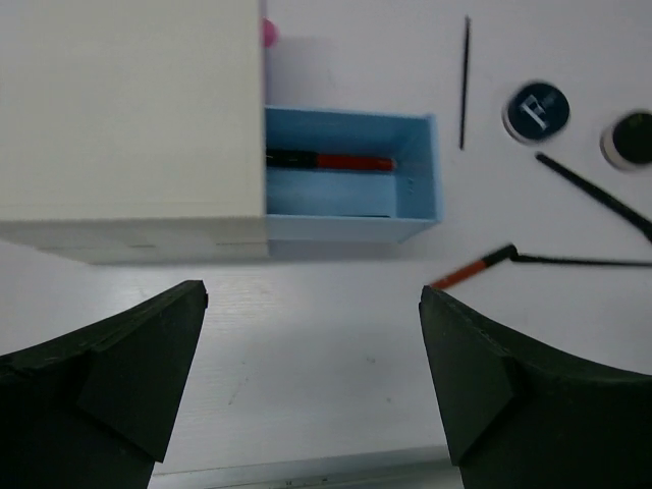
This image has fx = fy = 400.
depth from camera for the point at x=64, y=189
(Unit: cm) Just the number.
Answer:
21.6
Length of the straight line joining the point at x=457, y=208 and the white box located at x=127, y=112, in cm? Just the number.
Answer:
31.5
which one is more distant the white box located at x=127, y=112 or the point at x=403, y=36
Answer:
point at x=403, y=36
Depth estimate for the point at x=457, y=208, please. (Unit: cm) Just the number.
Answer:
41.5
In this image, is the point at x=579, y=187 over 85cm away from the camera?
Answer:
Nope
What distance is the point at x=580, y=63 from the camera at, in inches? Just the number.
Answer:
18.3
